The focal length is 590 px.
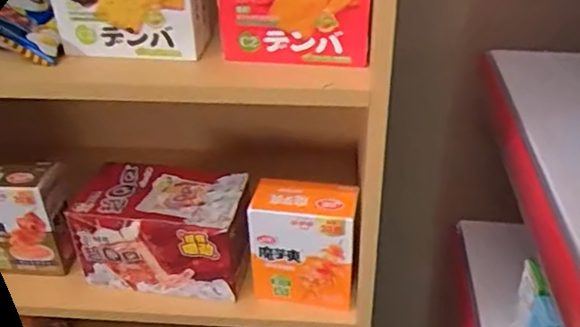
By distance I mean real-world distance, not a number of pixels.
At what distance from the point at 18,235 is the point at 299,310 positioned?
14.82 inches

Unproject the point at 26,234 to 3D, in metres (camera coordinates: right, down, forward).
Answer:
(-0.341, 0.092, 0.762)

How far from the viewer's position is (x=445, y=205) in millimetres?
1249

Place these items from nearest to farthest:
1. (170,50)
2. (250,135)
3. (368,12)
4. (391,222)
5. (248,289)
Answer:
(368,12)
(170,50)
(248,289)
(250,135)
(391,222)

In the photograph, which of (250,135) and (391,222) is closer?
(250,135)

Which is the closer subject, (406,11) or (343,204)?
(343,204)

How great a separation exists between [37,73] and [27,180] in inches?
7.35

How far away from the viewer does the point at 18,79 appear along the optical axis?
0.59 meters

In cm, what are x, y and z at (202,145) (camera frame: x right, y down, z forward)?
(-15.4, -3.2, 103.4)

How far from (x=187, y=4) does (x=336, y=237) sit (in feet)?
0.99

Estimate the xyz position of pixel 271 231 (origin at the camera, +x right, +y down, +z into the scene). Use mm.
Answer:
(-21, 80, 686)

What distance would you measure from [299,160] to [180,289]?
35.7 cm

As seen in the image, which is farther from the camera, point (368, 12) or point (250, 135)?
point (250, 135)

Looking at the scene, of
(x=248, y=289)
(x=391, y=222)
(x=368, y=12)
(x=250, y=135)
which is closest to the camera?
(x=368, y=12)

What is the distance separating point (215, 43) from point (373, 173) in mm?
216

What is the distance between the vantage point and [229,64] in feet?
1.98

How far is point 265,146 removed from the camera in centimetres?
101.2

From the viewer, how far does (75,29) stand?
614mm

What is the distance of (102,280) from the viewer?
2.535 feet

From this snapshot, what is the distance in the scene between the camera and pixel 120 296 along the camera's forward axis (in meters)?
0.78

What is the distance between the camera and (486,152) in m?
1.15

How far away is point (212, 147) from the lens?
104.0 cm

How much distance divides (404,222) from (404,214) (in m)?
0.02
